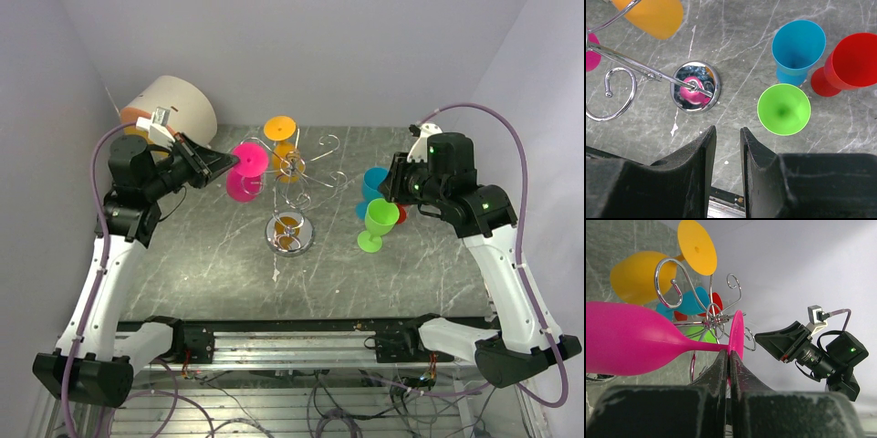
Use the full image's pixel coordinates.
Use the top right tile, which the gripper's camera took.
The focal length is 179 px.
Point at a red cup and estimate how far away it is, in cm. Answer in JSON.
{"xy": [852, 59], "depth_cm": 31.9}
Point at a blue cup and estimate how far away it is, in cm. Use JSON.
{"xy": [798, 45], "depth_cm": 34.9}
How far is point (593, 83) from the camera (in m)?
0.586
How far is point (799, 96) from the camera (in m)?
0.297
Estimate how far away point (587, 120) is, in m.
0.582
